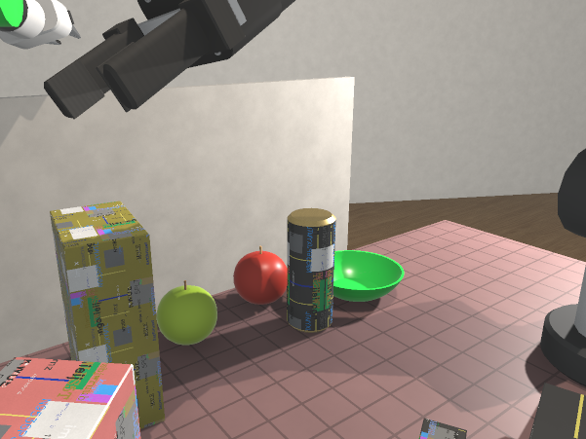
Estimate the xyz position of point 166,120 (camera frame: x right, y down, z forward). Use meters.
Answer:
(-0.213, -0.166, 0.824)

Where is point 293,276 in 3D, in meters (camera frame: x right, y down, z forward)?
(-0.001, 0.063, 0.558)

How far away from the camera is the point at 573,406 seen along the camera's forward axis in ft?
1.098

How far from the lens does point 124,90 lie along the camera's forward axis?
21.9 centimetres

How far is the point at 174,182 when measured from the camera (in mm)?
864

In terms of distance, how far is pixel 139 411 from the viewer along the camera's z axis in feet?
1.375

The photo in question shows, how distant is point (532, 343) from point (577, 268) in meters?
0.248

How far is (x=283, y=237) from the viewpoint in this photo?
1060mm

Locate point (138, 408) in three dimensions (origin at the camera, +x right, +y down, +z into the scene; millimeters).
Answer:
(-130, 158, 418)

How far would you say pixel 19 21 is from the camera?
1.692 feet

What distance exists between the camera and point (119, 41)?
28.7 cm

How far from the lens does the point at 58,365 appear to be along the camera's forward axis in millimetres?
246

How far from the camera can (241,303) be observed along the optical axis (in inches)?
25.08
